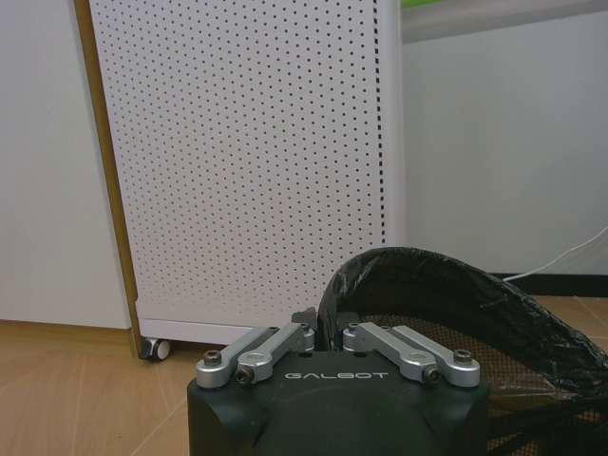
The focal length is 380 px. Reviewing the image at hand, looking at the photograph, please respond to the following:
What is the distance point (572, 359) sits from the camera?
25.0 cm

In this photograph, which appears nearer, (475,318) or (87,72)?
(475,318)

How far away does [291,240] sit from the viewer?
0.645m

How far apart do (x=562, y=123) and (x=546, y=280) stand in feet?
1.315

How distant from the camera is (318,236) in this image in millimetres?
628

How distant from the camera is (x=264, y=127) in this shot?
2.022 feet

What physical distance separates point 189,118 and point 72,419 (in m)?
0.554

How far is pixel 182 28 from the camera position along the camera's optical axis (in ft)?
2.041

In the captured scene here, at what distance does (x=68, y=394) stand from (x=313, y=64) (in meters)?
0.739

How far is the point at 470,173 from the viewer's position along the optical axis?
38.73 inches

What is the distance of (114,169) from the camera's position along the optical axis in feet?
2.404

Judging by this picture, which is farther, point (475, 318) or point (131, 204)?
point (131, 204)

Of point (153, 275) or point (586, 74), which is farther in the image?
point (586, 74)

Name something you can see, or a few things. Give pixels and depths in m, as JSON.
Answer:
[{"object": "black liner", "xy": [495, 303], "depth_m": 0.269}]

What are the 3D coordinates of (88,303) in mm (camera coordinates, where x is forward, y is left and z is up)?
(813, 476, -157)

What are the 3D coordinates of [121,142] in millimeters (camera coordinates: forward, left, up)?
(709, 352, 171)

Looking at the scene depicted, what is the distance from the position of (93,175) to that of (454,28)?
90.2 centimetres

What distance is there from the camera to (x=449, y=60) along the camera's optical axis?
3.083 feet
